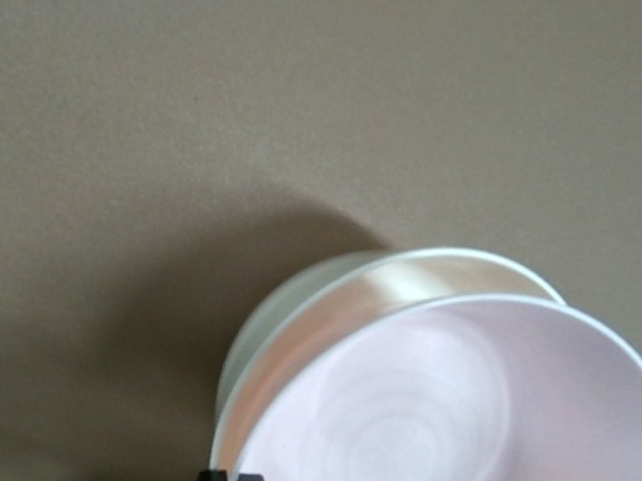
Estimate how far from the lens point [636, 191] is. Close to 24.8 cm.
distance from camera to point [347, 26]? Looks like 19.0 cm.
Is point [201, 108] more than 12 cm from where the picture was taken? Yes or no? yes
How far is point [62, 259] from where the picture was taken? Maybe 16.6 cm.
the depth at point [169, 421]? Its depth is about 18.3 cm.
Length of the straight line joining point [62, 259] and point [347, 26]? 10.7 cm or so.
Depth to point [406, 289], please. The camera is 17.5 cm from point [406, 289].
